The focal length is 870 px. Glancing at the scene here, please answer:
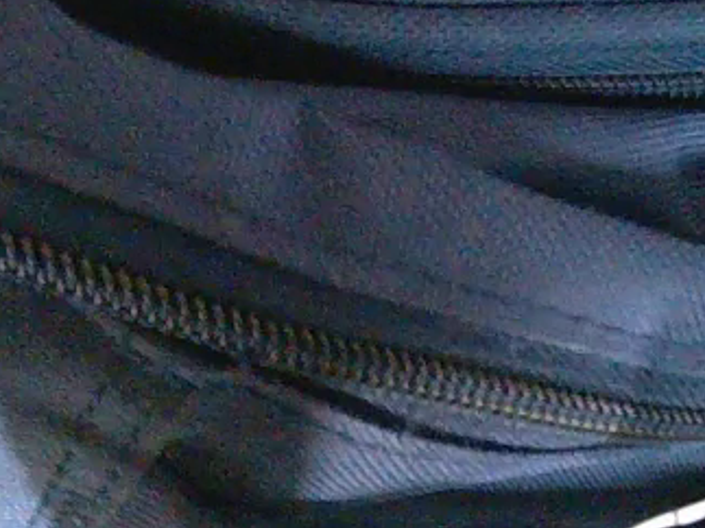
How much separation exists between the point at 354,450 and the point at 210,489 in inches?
0.68

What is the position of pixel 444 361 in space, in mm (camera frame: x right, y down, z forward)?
(10, 10, 89)

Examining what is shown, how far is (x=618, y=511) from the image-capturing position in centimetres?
10.8

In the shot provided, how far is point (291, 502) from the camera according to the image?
99 mm

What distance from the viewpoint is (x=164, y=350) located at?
8.9 centimetres

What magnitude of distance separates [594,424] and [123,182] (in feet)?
0.18

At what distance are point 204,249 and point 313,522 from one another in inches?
1.49

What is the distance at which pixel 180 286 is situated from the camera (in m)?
0.08

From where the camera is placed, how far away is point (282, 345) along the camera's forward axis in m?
0.09

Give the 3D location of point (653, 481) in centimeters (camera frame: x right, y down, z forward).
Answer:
(3.9, 2.8, 10.7)

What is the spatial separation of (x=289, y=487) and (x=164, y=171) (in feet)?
0.13

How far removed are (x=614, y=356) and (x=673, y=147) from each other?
27mm

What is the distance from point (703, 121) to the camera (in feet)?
0.34

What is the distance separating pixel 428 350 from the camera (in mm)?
88

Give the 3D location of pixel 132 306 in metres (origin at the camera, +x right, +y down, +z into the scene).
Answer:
(-0.020, 0.004, 0.081)

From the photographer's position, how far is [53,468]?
0.298 feet

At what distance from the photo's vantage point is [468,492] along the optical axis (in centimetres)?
10.1
